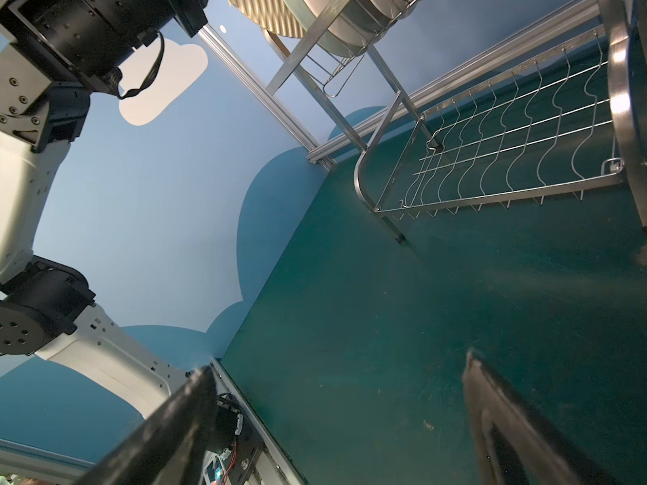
**Of the spot at 262,152 and the spot at 176,172, which sits deeper in the scene?**
The spot at 262,152

**Of the spot at 58,426 and the spot at 345,319, which sits deeper in the scene?**
The spot at 58,426

**Of the spot at 163,99 and the spot at 54,160, which sits deeper in the scene?**
The spot at 163,99

